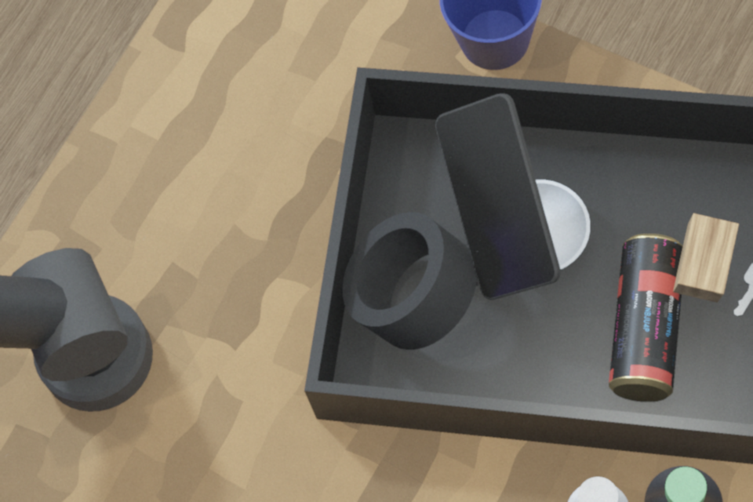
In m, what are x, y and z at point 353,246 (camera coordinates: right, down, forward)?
(-0.020, -0.004, 1.693)

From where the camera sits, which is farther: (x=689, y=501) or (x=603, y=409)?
(x=603, y=409)

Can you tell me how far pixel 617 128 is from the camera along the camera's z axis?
170.4cm

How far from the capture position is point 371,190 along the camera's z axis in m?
1.719

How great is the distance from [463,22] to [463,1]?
22mm

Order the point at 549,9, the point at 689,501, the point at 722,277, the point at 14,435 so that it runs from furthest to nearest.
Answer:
the point at 549,9 > the point at 14,435 > the point at 722,277 > the point at 689,501

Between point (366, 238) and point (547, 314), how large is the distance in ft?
0.553

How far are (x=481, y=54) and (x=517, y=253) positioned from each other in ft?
0.726

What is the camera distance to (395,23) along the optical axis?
178.6 cm

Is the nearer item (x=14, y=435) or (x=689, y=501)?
(x=689, y=501)

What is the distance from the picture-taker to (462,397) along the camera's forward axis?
1.558m

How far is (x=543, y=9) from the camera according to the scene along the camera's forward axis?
2812 mm

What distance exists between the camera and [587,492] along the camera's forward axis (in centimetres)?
144.3

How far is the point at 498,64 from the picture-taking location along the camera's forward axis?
174.1 cm

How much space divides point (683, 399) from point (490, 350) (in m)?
0.168

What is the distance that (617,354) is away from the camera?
1.589 metres

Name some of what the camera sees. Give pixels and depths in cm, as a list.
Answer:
- cup (492, 29): 176.8 cm
- phone (497, 197): 159.0 cm

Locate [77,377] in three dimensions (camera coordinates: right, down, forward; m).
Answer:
(-0.248, 0.105, 1.600)
